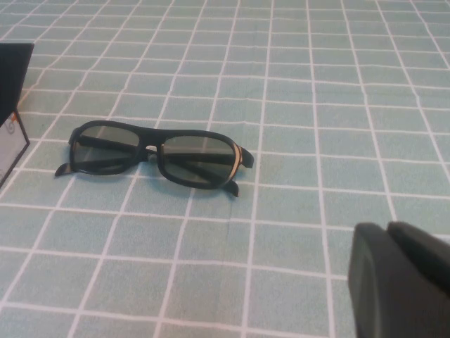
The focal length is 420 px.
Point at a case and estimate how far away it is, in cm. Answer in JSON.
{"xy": [13, 84], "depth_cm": 33.6}
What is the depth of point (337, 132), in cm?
37.1
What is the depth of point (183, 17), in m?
0.577
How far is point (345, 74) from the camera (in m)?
0.448
